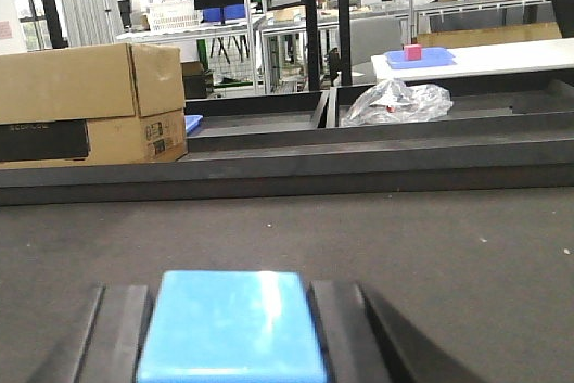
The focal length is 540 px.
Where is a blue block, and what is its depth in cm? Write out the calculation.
Location: (232, 341)
Edges: (139, 362), (326, 362)
Span in the image = 326 - 139 = 187 px
Real span ≈ 3.0 cm
Distance from the camera = focal length · real span / span in the image = 540 · 3.0 / 187 = 8.7 cm
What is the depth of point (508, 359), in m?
0.515
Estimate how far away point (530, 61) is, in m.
1.859
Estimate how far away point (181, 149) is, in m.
1.187
